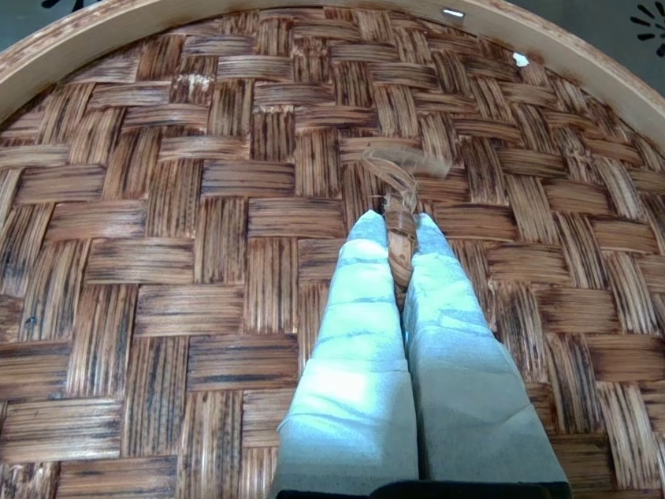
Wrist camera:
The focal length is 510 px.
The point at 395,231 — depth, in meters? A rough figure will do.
0.13 meters.
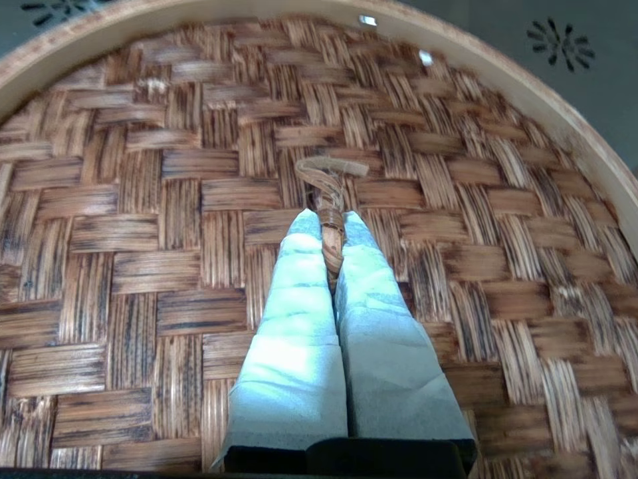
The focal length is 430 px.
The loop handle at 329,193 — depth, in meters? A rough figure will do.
0.14 meters.
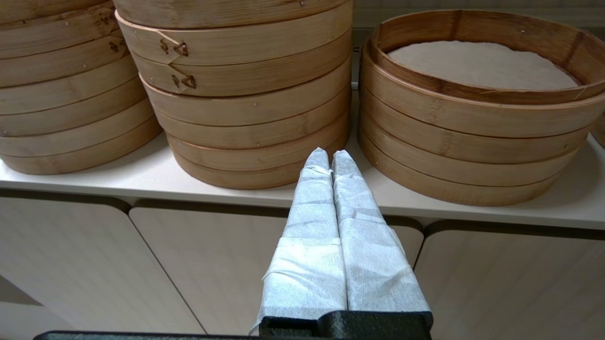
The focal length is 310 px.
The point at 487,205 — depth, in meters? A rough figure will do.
0.36 meters.
